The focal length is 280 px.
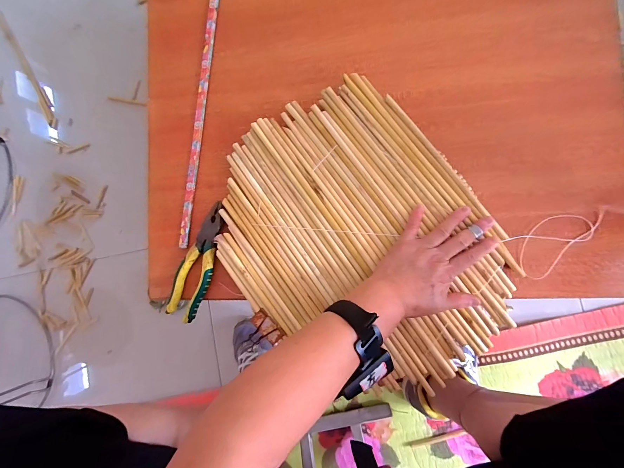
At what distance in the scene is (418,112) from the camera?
408 millimetres

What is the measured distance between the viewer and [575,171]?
378 mm

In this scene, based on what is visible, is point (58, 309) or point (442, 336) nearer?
point (442, 336)

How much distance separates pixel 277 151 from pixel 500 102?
1.063ft

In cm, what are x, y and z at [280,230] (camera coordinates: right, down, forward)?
(-4.6, -0.5, 40.9)

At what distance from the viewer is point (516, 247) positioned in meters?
0.384

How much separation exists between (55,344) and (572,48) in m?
1.247

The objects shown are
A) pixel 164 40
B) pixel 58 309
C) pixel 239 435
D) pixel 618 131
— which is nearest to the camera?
pixel 239 435

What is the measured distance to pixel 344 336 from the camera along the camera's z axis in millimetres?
280

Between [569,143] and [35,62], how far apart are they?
226.6 cm

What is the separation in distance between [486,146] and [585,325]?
464 millimetres

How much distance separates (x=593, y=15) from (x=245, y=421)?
24.92 inches

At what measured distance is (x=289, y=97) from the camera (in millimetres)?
440

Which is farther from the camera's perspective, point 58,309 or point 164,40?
point 58,309

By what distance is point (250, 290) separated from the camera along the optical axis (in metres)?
0.410

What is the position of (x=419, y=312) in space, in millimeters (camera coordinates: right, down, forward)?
(130, 95, 339)

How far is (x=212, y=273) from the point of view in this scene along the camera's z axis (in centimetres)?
43.7

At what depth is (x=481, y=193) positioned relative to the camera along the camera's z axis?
391 millimetres

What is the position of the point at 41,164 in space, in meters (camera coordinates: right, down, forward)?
(-0.870, -0.223, 0.901)

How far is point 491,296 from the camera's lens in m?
0.368

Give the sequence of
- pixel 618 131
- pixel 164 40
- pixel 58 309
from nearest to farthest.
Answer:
pixel 618 131 < pixel 164 40 < pixel 58 309

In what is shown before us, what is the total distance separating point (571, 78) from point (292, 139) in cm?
38.8
